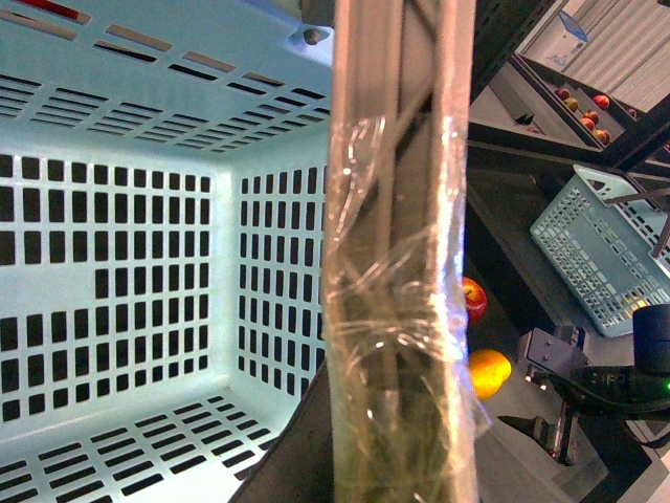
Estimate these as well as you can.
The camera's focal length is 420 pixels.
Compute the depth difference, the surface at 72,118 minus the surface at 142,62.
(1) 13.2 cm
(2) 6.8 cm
2
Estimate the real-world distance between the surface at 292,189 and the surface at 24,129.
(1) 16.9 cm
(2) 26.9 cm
1
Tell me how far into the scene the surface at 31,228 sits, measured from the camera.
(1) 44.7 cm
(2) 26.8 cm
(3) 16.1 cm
2
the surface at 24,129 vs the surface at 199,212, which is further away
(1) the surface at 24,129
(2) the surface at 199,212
2
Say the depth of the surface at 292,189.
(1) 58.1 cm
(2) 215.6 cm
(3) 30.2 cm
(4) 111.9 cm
3
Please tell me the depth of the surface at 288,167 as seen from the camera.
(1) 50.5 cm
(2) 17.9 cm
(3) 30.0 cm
3
